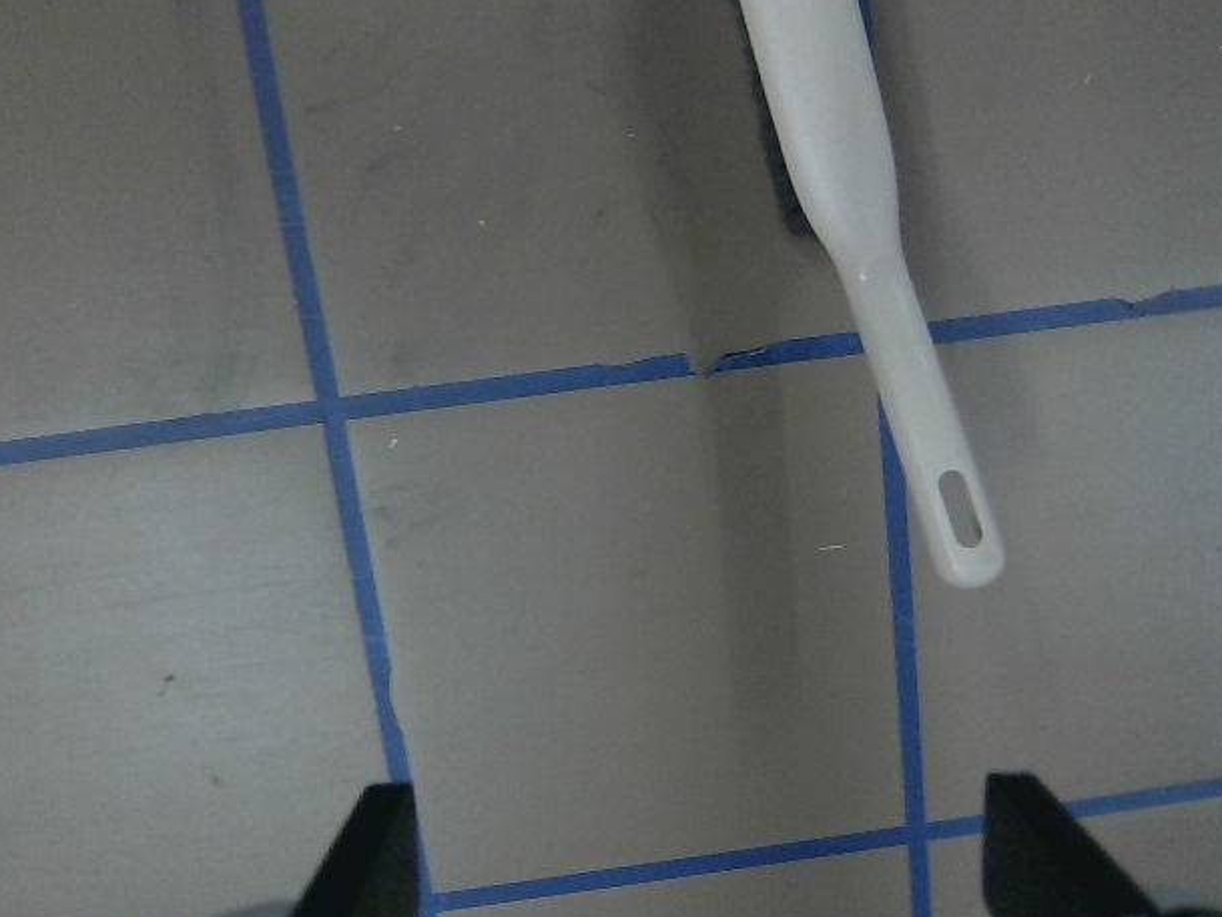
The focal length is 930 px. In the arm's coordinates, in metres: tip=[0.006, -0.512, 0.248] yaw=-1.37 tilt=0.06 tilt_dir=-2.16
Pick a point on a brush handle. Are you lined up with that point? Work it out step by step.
Brush handle: at (807, 31)
Spot straight below the gripper: (630, 516)
Error right in the image ≈ 0.062 m
Error up in the image ≈ 0.182 m
Image right, in the arm's axes = (cos(yaw), sin(yaw)) = (cos(-1.37), sin(-1.37)) = (0.199, -0.980)
Image up, in the arm's axes = (-sin(yaw), cos(yaw)) = (0.980, 0.199)
Move = error right · image right + error up · image up = 0.062 · (0.199, -0.980) + 0.182 · (0.980, 0.199) = (0.191, -0.025) m
Target = tip + move = (0.006, -0.512) + (0.191, -0.025) = (0.197, -0.537) m
Length of the move = √(0.191² + (-0.025)²) = 0.193 m
Lined up (within 0.02 m)? 0.193 ≥ 0.02, so no
